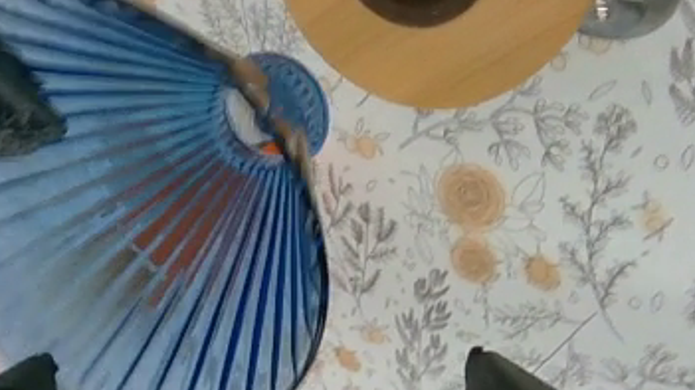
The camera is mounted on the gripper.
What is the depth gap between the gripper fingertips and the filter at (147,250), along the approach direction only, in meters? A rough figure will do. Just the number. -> 0.03
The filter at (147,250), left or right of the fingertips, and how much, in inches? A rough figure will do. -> 1 to the left
